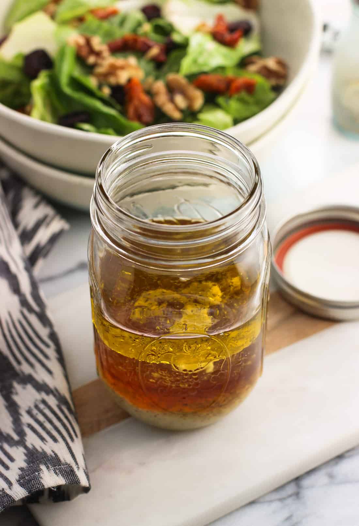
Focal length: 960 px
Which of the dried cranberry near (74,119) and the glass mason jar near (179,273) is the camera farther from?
The dried cranberry is further.

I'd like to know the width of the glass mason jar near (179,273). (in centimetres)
Approximately 7.7 centimetres.

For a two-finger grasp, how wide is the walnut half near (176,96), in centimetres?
I'd estimate 2.5 centimetres.

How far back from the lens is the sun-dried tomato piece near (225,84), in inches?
It's 22.3 inches away.

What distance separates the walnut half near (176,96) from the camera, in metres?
Close to 0.553 metres.

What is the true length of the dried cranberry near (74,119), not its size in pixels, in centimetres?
around 1.8 centimetres

